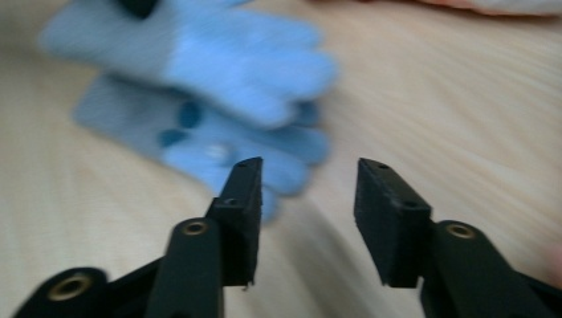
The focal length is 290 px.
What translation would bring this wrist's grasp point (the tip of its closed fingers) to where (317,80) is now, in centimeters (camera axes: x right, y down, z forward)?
(0.7, -3.9, 0.8)

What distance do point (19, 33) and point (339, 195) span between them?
0.271 m

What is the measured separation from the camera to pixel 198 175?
0.141 metres

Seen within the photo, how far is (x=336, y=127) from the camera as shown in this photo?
15.6cm

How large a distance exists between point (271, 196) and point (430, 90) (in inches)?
4.36

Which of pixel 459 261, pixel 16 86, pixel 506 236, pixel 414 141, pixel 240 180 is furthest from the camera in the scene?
pixel 16 86

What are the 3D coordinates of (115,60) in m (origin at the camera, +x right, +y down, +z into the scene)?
(-0.072, -0.043, 0.125)

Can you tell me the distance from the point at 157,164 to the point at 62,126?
7.1 centimetres

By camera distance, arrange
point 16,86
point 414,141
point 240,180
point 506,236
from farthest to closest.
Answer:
1. point 16,86
2. point 414,141
3. point 506,236
4. point 240,180

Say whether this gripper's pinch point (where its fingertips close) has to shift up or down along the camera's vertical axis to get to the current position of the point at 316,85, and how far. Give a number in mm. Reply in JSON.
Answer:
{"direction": "up", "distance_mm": 37}

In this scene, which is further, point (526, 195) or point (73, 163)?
point (73, 163)

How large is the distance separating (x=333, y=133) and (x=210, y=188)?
0.231ft

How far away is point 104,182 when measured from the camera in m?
0.149

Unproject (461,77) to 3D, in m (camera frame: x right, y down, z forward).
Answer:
(0.107, -0.048, 0.169)

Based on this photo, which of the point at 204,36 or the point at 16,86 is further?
the point at 16,86

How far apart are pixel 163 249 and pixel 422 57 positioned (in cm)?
18.2

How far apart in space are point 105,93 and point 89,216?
6.6 centimetres

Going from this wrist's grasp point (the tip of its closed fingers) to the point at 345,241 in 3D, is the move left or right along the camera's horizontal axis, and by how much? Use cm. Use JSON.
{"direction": "right", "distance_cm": 2.0}

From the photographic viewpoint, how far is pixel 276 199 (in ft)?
0.451

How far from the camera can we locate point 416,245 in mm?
71

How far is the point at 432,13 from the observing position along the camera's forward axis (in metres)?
0.199

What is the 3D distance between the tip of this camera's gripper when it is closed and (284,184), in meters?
0.025

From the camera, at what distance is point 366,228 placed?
0.090m

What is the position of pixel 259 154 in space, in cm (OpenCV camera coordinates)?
(-1.1, -0.2, 14.4)

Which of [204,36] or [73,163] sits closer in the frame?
[204,36]

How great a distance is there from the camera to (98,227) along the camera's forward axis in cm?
13.7

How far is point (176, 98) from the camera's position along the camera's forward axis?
0.152 metres
